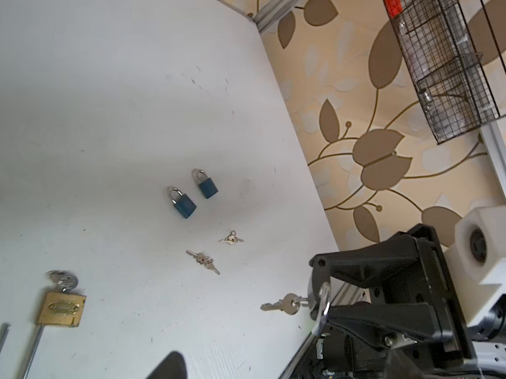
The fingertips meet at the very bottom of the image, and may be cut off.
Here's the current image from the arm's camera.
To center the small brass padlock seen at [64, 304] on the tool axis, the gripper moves 194 millimetres to the left and 88 millimetres down.
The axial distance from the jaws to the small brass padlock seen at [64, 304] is 121 millimetres.
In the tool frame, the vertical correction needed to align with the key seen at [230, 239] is 145 millimetres down.
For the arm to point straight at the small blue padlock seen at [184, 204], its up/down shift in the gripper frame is 72 millimetres down.
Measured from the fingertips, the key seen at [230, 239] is 354 millimetres away.
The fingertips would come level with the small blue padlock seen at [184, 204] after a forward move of 280 millimetres.
